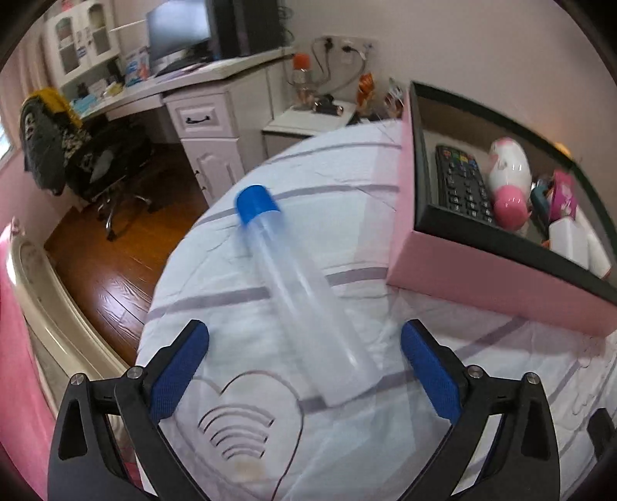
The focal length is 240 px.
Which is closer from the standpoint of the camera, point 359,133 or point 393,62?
point 359,133

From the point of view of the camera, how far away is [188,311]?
0.113 metres

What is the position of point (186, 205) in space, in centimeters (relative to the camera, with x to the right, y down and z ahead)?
(-67.0, -28.1, 123.4)

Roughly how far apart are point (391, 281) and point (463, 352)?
57 millimetres

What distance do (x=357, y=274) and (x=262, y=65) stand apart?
2.996 feet

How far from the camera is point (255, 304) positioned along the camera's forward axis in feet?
0.376

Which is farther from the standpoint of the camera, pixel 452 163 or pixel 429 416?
pixel 452 163

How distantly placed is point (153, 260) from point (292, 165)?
1131 mm

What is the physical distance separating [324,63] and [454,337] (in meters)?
1.129

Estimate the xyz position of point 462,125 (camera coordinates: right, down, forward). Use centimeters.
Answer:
(19.0, -15.3, 20.4)

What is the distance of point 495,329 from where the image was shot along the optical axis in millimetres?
98

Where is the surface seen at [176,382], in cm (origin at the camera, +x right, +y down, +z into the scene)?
(-4.9, 5.0, 7.3)

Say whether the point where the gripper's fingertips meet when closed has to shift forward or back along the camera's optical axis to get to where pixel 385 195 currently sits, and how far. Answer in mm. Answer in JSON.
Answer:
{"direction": "forward", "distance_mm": 28}

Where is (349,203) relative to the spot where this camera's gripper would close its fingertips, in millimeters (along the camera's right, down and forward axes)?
(32, -68, 23)

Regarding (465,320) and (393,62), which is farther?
(393,62)

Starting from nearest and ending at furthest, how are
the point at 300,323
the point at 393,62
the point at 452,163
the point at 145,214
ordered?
the point at 300,323, the point at 452,163, the point at 393,62, the point at 145,214

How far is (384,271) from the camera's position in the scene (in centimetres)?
12.4

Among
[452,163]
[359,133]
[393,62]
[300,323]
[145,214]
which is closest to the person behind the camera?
[300,323]

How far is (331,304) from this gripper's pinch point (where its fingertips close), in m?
0.030

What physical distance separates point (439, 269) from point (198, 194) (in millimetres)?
1411

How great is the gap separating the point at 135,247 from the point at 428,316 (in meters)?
1.395

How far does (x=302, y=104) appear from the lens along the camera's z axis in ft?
2.865

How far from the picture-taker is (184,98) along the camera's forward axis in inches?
23.81

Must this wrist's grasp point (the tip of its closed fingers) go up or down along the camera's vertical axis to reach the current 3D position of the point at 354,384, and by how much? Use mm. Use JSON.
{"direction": "down", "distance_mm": 20}

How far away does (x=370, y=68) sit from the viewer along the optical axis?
0.756m

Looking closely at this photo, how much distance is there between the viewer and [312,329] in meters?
0.099

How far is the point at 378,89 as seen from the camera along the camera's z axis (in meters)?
0.826
